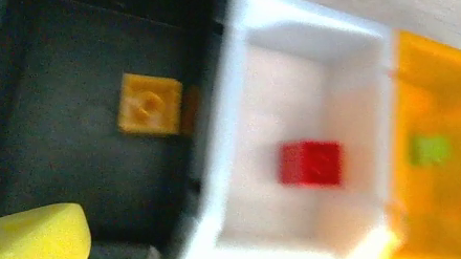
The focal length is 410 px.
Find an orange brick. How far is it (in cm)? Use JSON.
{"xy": [150, 104], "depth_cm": 24.8}
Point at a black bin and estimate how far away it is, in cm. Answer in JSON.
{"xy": [11, 36], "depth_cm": 21.4}
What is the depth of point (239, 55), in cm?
24.0
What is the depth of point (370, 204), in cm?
26.3
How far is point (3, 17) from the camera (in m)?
0.196
